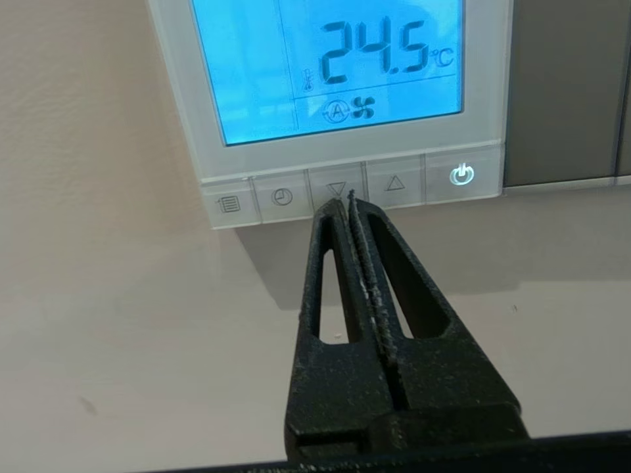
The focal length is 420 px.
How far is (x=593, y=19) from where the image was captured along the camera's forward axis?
10.1 cm

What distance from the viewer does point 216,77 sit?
106 millimetres

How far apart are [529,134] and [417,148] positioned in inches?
1.15

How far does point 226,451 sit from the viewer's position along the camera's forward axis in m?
0.199

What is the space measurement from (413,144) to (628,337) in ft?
0.390

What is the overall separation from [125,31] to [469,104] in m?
0.095

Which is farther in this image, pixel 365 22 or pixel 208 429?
pixel 208 429

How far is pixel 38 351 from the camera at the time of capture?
0.172 m

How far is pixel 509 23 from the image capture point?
0.330ft

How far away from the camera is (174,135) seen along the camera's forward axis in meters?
0.128

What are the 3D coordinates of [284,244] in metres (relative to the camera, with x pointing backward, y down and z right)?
(-0.145, 0.003, -0.011)

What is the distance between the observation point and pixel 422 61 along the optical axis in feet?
0.343

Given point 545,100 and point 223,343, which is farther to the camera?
point 223,343

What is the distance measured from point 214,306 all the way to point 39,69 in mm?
96

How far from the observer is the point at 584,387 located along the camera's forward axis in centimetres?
17.3

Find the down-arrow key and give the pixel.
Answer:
(336, 188)

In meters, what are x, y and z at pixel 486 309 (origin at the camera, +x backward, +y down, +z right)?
(-0.156, 0.026, 0.062)
